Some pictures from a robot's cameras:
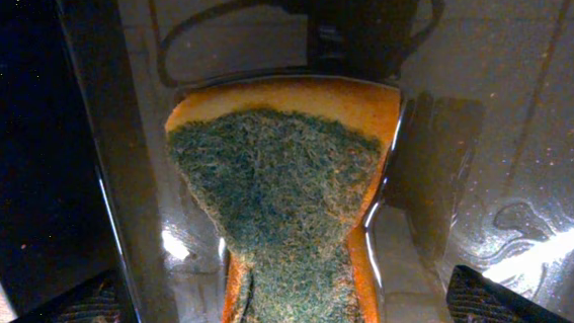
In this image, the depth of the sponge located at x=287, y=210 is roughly 8.6 centimetres.
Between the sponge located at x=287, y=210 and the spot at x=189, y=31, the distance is 5.7 centimetres.
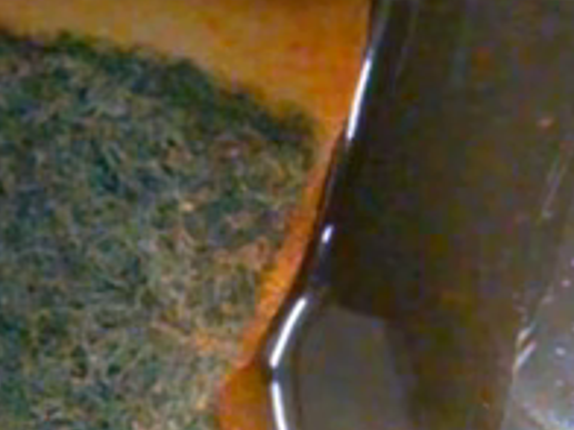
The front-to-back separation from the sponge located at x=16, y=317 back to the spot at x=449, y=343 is 3.2 centimetres.
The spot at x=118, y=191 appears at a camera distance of 8.1 centimetres.
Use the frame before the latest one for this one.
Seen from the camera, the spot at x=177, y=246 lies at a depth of 12.8 centimetres.
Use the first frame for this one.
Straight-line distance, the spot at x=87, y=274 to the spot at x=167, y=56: 7.8 centimetres.
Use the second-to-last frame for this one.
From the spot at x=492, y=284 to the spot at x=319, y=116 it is 5.8 centimetres.
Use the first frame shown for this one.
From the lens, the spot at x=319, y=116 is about 7.8 centimetres away.
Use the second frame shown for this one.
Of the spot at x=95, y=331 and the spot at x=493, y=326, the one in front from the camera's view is the spot at x=95, y=331.
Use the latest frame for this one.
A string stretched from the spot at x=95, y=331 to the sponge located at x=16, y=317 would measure 0.7 centimetres.
